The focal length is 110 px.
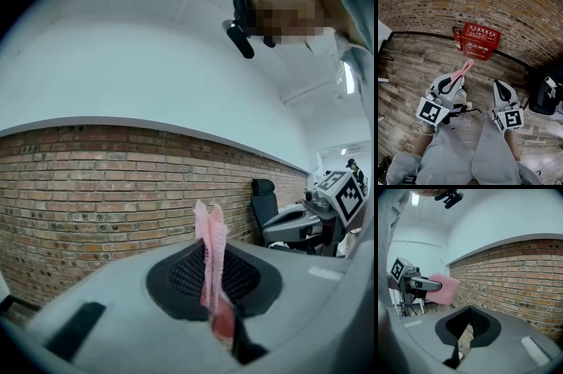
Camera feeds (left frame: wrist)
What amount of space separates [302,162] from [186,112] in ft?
7.915

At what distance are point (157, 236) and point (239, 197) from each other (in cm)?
74.1

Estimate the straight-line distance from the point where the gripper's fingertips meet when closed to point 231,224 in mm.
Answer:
900

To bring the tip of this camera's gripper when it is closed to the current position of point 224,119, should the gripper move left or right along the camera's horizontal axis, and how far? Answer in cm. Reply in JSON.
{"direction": "right", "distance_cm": 23.6}

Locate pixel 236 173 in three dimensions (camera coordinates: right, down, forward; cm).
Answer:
(44.1, -11.7, 92.3)

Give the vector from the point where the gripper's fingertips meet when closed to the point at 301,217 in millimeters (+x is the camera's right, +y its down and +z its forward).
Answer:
(164, 2, 16)

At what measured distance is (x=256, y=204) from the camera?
0.815 metres

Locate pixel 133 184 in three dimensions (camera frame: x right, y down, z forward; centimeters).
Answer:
(-31.7, -1.5, 64.5)

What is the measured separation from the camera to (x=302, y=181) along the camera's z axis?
170.8cm

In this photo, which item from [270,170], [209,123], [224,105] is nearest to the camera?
[209,123]

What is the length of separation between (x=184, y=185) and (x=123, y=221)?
0.439 m

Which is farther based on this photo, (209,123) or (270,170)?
(270,170)

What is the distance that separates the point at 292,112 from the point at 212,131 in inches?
100.69

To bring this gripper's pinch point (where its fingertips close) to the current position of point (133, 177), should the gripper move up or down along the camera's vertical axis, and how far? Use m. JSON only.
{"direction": "up", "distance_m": 0.105}

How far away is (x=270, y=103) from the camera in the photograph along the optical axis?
1.043 metres

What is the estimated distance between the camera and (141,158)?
66.4 cm

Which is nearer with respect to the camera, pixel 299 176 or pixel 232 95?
pixel 232 95

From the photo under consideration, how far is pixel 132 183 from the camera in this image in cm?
64.2

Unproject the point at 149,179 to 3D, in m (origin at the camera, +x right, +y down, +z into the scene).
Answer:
(-0.232, -0.042, 0.677)

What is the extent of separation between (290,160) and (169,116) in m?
1.734

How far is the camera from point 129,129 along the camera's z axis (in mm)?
634

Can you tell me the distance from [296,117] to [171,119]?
9.849 feet

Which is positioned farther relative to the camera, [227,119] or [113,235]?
[227,119]

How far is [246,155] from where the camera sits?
981 millimetres

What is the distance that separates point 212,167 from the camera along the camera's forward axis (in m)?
0.838

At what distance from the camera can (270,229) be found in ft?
0.502

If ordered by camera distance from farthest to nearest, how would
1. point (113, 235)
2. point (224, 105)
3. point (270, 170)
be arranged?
point (270, 170) → point (224, 105) → point (113, 235)
